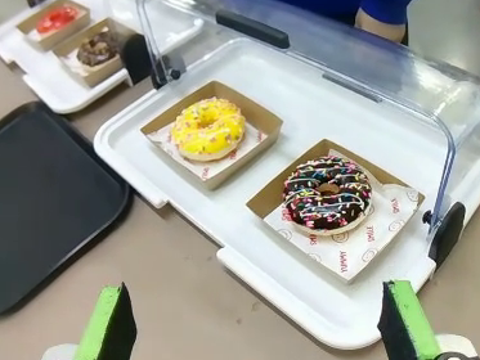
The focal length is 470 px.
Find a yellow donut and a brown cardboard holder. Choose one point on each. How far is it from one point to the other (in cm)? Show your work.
Yellow donut: pixel (210, 127), depth ~ 56.6 cm
Brown cardboard holder: pixel (258, 117), depth ~ 59.4 cm
Difference in the image plane ~ 5.9 cm
Depth difference = 59.4 - 56.6 = 2.8 cm
Total distance = sqrt(difference in the image plane**2 + depth difference**2) = sqrt(5.9**2 + 2.8**2) = 6.5 cm
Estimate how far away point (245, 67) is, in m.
0.71
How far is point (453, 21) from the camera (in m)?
2.45
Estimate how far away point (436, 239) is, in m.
0.42
